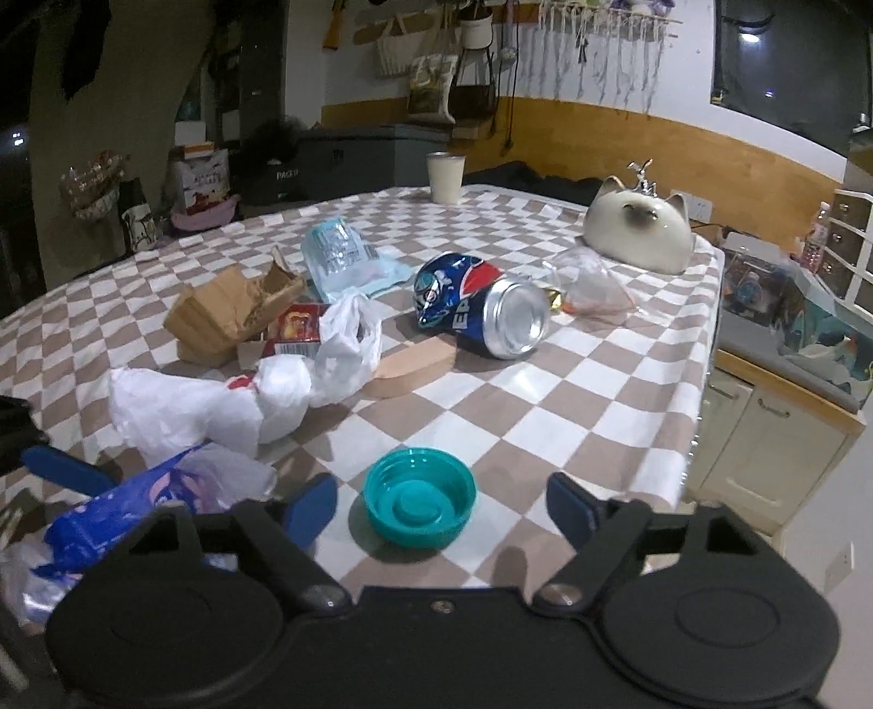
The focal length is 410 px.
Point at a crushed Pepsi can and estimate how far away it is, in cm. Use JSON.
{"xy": [475, 311], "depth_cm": 27.1}
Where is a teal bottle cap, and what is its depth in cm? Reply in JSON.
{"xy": [418, 505], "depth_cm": 17.2}
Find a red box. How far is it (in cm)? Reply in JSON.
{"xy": [298, 328], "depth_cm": 26.6}
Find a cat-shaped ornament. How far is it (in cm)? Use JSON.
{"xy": [639, 229], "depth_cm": 49.7}
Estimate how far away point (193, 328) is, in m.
0.218
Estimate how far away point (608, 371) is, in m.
0.287
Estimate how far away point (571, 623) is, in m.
0.049
